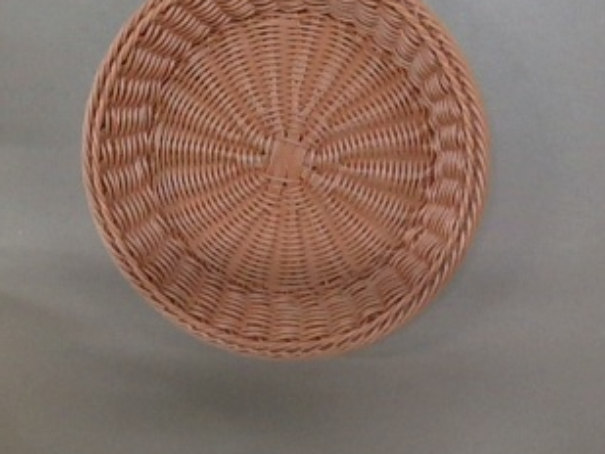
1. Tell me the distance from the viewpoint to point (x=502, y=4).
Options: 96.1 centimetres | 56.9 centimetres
56.9 centimetres
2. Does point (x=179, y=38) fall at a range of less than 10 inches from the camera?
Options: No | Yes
No
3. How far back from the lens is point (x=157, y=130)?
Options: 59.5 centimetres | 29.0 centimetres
59.5 centimetres
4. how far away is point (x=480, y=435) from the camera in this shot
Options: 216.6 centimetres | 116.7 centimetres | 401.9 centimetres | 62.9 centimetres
62.9 centimetres
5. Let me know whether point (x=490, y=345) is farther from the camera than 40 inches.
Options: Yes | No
No
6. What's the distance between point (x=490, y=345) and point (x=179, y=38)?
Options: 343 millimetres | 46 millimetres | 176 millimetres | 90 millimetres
343 millimetres
